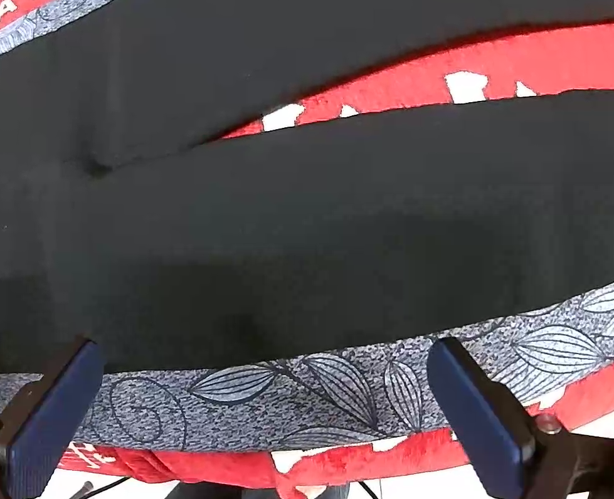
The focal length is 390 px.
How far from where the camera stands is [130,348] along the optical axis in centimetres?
20.2

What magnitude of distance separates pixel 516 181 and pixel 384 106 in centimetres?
8.2

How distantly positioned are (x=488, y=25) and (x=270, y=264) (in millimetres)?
194

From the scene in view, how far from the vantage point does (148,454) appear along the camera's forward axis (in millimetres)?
238

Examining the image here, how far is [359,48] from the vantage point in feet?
0.643

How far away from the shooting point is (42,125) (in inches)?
8.66

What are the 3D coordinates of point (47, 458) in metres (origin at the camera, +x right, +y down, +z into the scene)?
(-0.061, 0.053, 0.069)

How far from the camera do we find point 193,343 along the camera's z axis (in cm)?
19.8

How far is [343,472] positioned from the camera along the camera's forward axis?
0.693ft

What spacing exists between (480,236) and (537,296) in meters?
0.047

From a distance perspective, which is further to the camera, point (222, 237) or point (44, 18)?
point (44, 18)

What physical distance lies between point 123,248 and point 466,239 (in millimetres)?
186

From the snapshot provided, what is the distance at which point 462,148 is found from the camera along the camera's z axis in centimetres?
18.4

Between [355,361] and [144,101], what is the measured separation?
19.5cm

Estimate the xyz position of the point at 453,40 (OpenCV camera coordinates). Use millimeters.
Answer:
(90, -121, 192)

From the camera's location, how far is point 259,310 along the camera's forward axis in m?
0.193

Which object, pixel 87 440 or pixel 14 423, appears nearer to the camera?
pixel 14 423

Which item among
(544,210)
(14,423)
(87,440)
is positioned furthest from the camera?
(87,440)

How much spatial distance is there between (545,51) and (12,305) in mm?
392

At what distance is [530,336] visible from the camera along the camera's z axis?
0.579ft

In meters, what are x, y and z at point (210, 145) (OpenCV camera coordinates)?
(-0.052, -0.057, 0.202)

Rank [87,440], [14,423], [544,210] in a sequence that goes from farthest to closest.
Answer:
[87,440], [544,210], [14,423]

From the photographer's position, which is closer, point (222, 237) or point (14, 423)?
point (14, 423)
